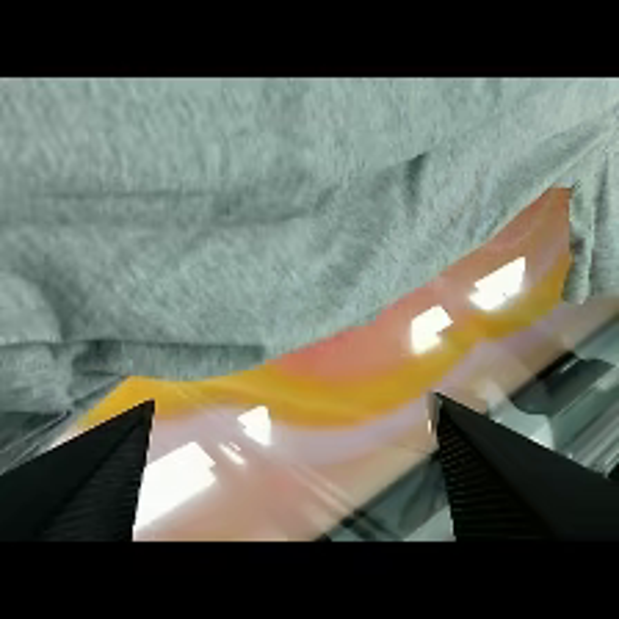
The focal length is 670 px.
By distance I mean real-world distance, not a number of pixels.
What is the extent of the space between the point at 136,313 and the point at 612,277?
0.458 meters

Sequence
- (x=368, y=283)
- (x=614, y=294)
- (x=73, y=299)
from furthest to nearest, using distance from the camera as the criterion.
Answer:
(x=614, y=294), (x=368, y=283), (x=73, y=299)

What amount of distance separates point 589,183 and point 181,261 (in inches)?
13.93

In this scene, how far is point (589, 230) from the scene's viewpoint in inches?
20.27

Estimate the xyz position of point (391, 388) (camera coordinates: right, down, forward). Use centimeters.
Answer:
(6.3, 4.2, 41.1)

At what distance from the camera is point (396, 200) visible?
1.102ft

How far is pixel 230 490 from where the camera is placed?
34.5 cm

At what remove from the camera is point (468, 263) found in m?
0.419

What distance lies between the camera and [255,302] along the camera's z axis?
11.51 inches

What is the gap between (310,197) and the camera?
297 mm

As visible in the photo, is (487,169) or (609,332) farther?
(609,332)

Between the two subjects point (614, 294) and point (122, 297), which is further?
point (614, 294)

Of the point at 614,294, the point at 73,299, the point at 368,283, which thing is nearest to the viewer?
the point at 73,299

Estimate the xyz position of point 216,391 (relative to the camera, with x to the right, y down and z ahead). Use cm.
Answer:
(-3.4, 3.4, 32.0)

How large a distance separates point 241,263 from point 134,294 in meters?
0.052

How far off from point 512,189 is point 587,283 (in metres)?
0.183

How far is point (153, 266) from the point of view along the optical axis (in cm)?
25.7

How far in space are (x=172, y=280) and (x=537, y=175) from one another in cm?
26.4

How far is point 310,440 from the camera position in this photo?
375mm

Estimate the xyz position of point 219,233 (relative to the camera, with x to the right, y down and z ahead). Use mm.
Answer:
(-29, -36, 276)

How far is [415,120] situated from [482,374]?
8.87 inches

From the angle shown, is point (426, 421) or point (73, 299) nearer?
point (73, 299)

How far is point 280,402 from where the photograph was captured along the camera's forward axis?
35.0 centimetres
